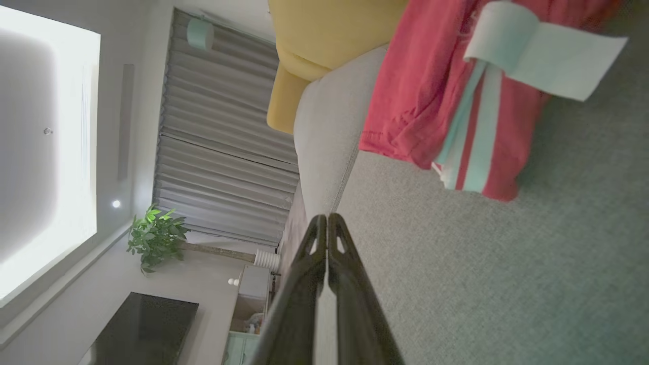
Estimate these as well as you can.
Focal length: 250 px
straight-line distance the spot at (x=177, y=323) to the garment at pixel (x=431, y=91) (m): 3.05
camera depth of the garment at pixel (x=431, y=91) (m): 0.13
depth at the spot at (x=453, y=295) (m): 0.15
closer to camera (the spot at (x=262, y=116) vs the spot at (x=90, y=85)): spot at (x=90, y=85)
farthest of the spot at (x=445, y=317) and the spot at (x=177, y=323): spot at (x=177, y=323)
the spot at (x=70, y=260) distance to camera (m): 2.66
range to the spot at (x=134, y=299) (m): 2.54
